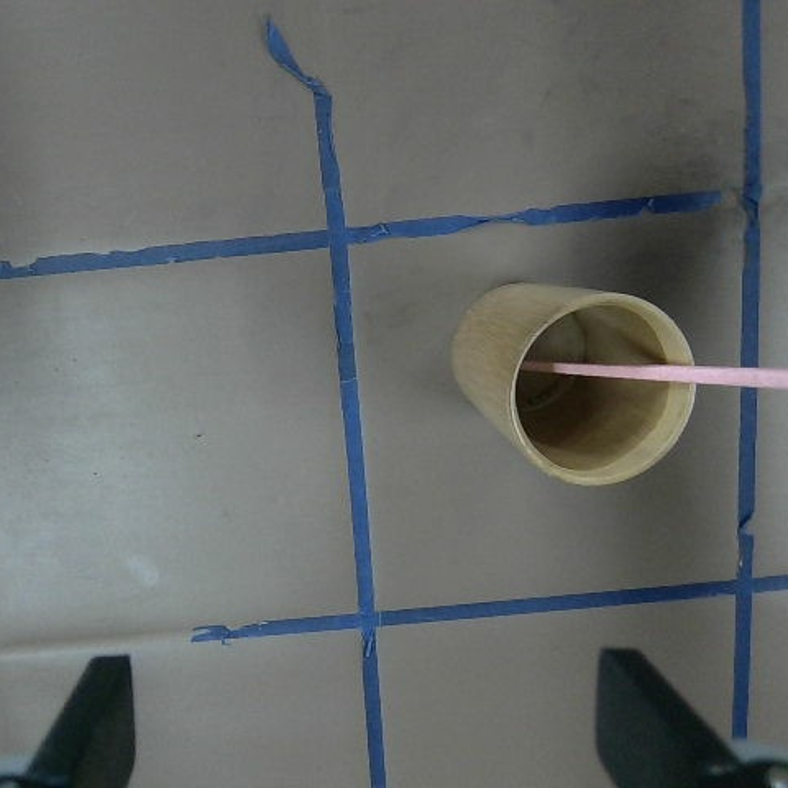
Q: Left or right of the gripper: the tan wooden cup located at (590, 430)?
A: right
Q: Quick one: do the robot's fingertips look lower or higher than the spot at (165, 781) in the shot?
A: higher
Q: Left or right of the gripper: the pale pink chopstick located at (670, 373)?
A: right
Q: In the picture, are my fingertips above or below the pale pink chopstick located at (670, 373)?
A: below
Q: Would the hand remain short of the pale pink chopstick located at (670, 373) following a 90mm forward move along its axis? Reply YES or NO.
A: YES
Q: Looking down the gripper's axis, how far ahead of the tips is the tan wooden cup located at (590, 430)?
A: 0.227m
